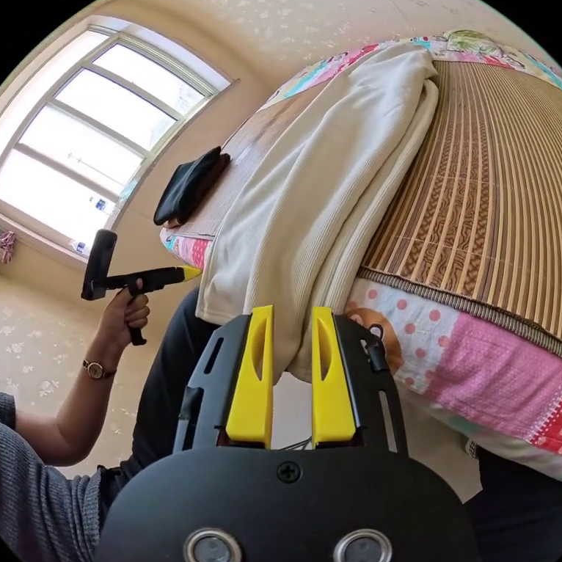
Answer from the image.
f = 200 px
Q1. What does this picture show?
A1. A wide-angle view from a gripper shows pale ribbed trousers laid out on a bed, with a person at the left holding another gripper near a window.

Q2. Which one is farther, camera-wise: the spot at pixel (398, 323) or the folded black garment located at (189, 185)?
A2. folded black garment located at (189, 185)

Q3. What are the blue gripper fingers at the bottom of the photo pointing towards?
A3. The fingers are yellow, and they point towards the pale trousers.

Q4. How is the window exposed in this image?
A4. Very bright and overexposed

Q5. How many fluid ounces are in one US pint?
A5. There are 16 US fluid ounces in one US pint.

